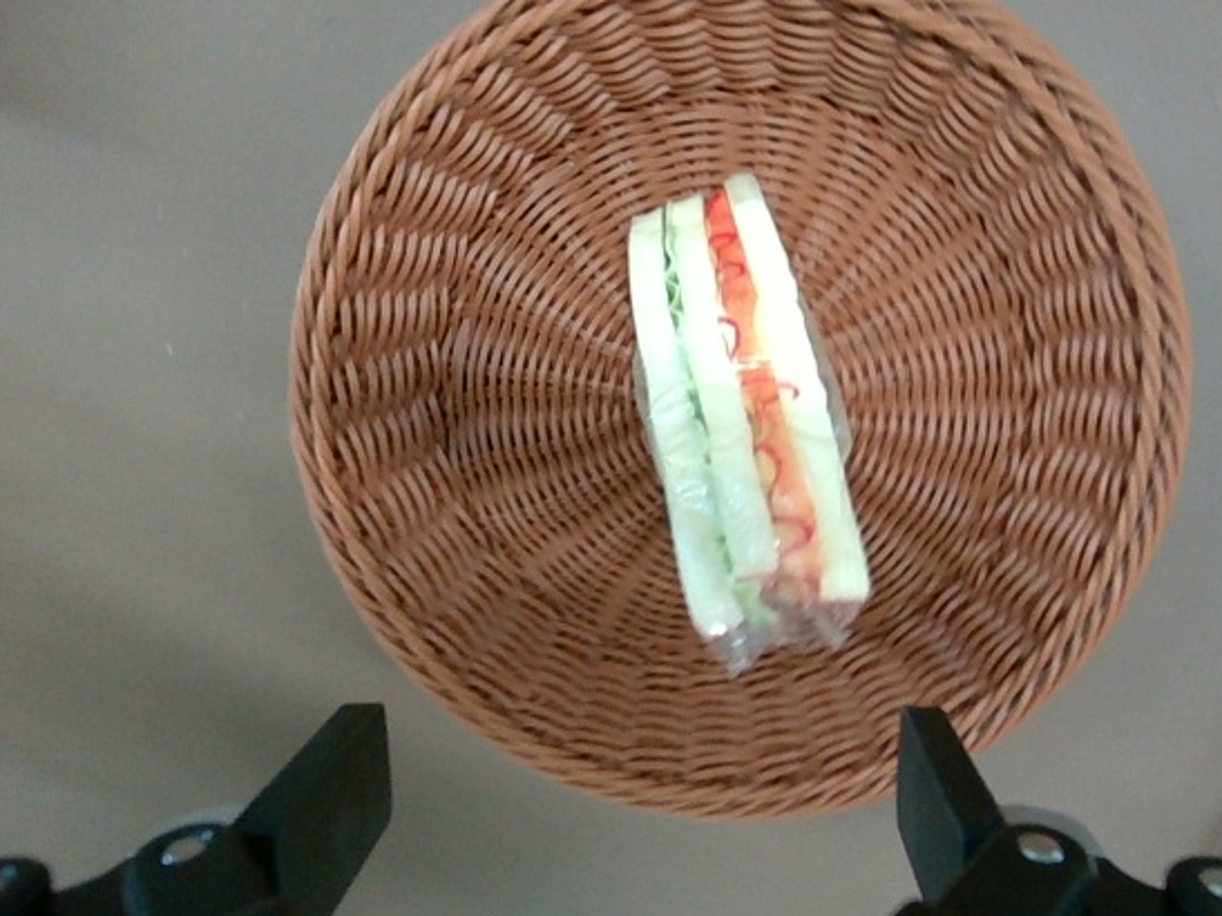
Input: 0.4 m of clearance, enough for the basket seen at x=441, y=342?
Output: Yes
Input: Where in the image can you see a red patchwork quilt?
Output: I can't find the red patchwork quilt in this picture.
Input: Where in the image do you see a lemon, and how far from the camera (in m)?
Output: There isn't a lemon in this view.
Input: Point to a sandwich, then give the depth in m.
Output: x=740, y=432, 0.234 m
